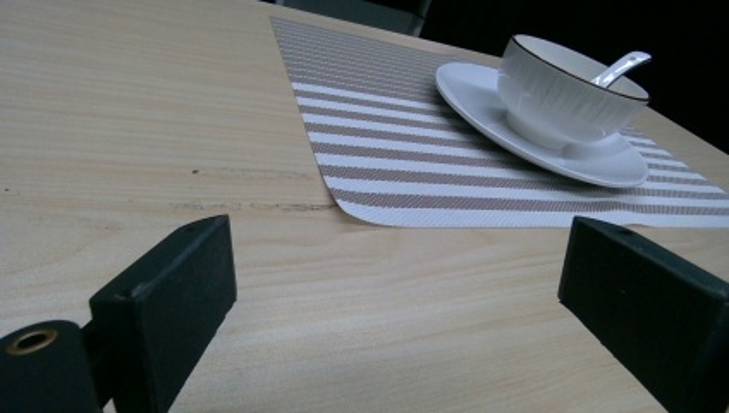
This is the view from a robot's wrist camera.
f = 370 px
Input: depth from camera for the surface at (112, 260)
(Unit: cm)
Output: 13.1 centimetres
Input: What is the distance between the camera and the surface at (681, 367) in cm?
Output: 6.1 centimetres
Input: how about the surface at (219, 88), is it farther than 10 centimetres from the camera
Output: yes
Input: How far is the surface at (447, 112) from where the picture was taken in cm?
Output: 32.3 centimetres
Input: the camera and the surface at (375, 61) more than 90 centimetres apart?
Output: no
